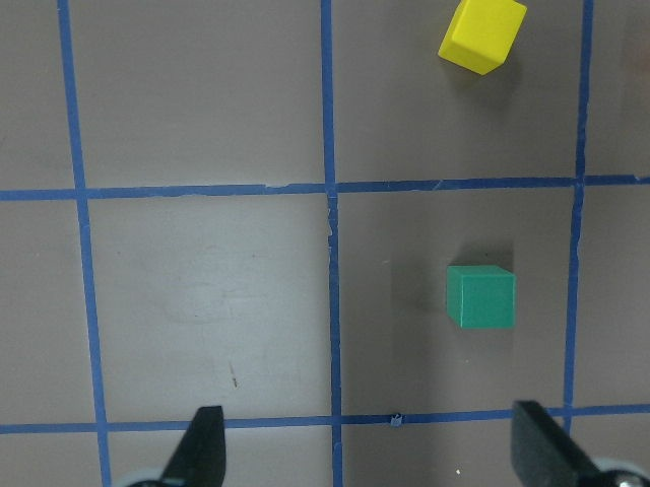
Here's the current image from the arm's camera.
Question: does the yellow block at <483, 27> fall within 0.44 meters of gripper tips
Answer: Yes

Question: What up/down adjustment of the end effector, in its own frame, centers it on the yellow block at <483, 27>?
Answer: Up 0.212 meters

